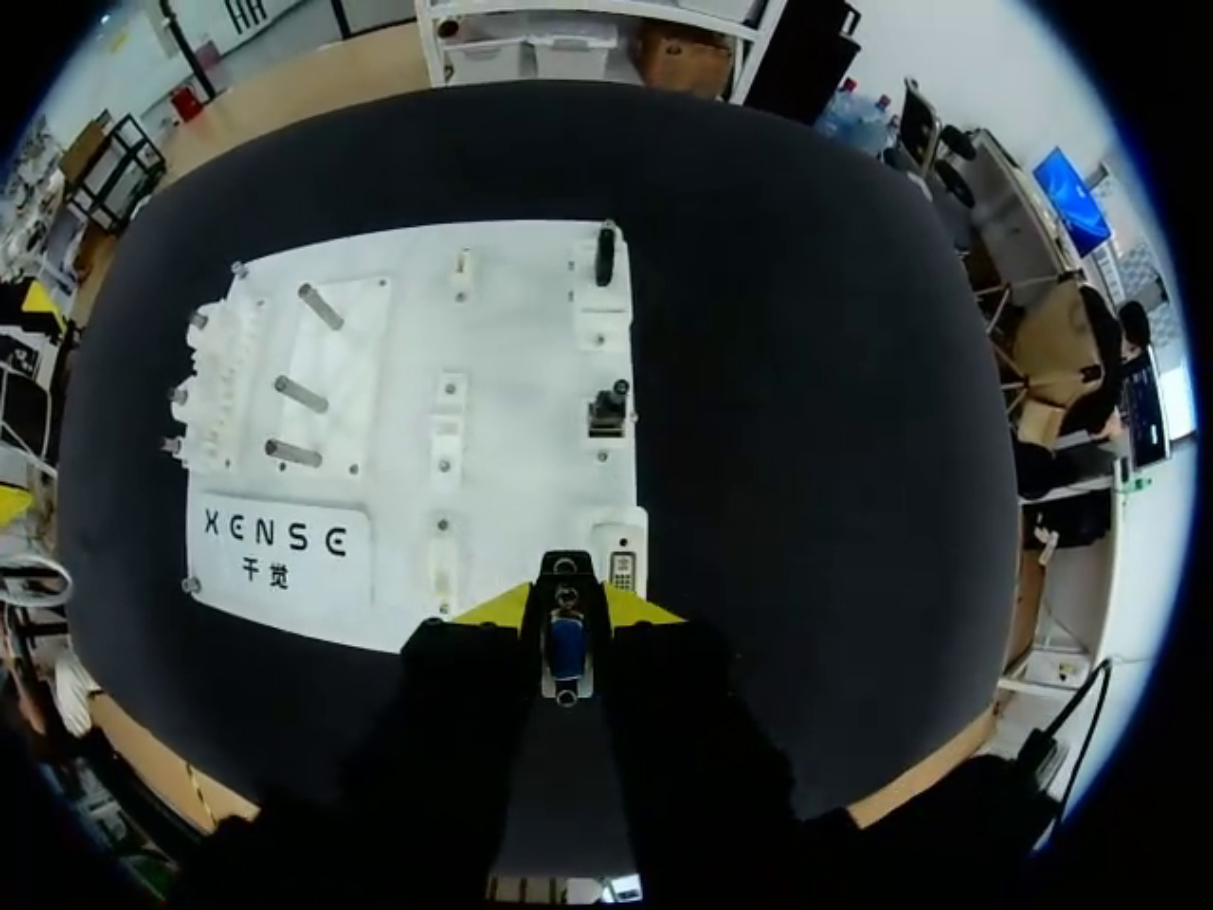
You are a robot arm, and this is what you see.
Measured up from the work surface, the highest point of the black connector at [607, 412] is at 34 mm.
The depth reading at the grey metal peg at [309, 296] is 160 mm.
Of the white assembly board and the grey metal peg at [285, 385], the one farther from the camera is the white assembly board.
